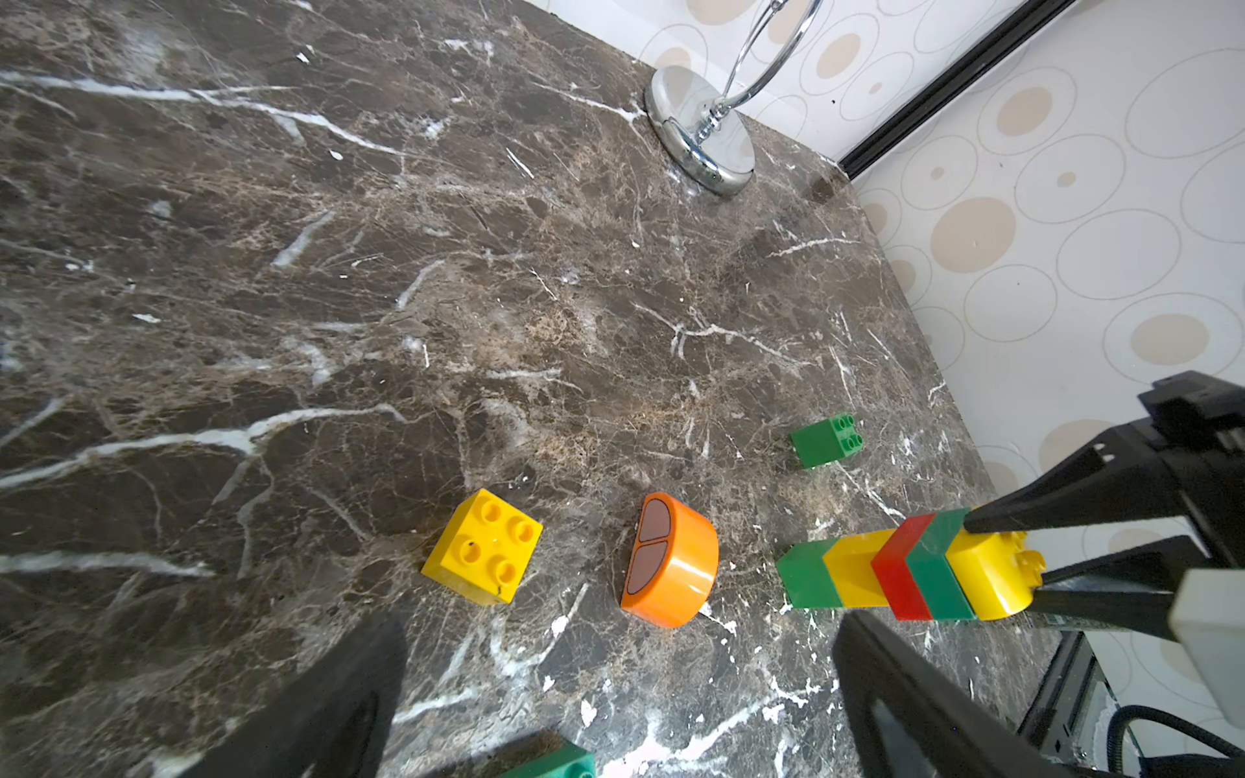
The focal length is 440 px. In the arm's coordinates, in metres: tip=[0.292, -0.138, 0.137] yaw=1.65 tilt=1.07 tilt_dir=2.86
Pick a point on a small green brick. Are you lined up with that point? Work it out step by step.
Small green brick: at (801, 568)
Where the gripper would land, going straight down: (459, 639)
Error right in the picture ≈ 0.219 m
Error up in the picture ≈ 0.040 m
Picture right, in the arm's axes = (cos(yaw), sin(yaw)) = (cos(1.65), sin(1.65)) = (-0.079, 0.997)
Picture up, in the arm's axes = (-sin(yaw), cos(yaw)) = (-0.997, -0.079)
Move = error right × picture right + error up × picture up = 0.219 × (-0.079, 0.997) + 0.040 × (-0.997, -0.079) = (-0.057, 0.215) m
Target = tip + move = (0.292, -0.138) + (-0.057, 0.215) = (0.235, 0.077) m
Length of the move = √((-0.057)² + 0.215²) = 0.222 m
Lined up (within 0.02 m)? 0.222 ≥ 0.02, so no
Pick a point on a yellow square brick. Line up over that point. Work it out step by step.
Yellow square brick: at (482, 555)
Where the gripper would land, going straight down: (459, 639)
Error right in the picture ≈ -0.007 m, ignoring height (the point only appears right of the landing spot because of the viewpoint)
Error up in the picture ≈ 0.027 m
Picture right, in the arm's axes = (cos(yaw), sin(yaw)) = (cos(1.65), sin(1.65)) = (-0.079, 0.997)
Picture up, in the arm's axes = (-sin(yaw), cos(yaw)) = (-0.997, -0.079)
Move = error right × picture right + error up × picture up = -0.007 × (-0.079, 0.997) + 0.027 × (-0.997, -0.079) = (-0.026, -0.009) m
Target = tip + move = (0.292, -0.138) + (-0.026, -0.009) = (0.266, -0.147) m
Length of the move = √((-0.026)² + (-0.009)²) = 0.028 m
Lined up before moving (within 0.02 m)? 0.028 ≥ 0.02, so no
